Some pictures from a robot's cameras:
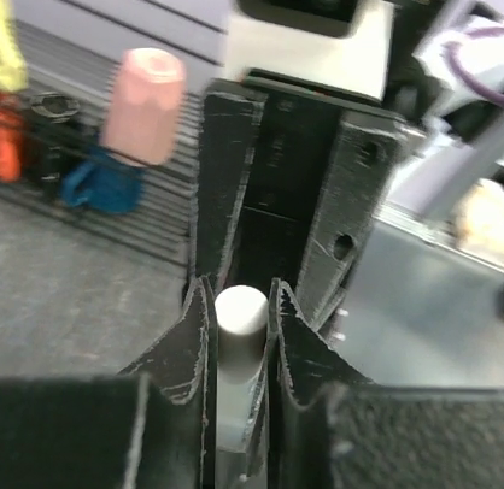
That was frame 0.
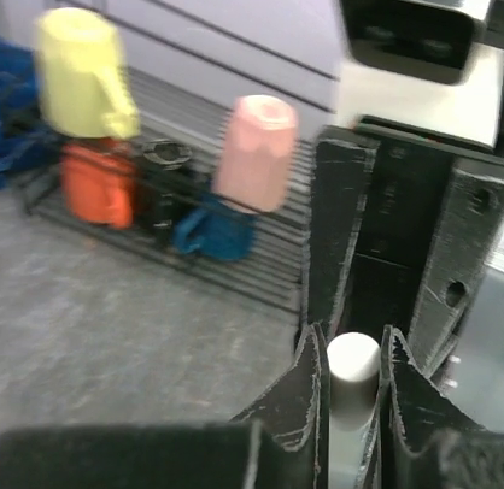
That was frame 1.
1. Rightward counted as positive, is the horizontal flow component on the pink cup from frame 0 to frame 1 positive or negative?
positive
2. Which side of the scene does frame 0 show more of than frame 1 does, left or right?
right
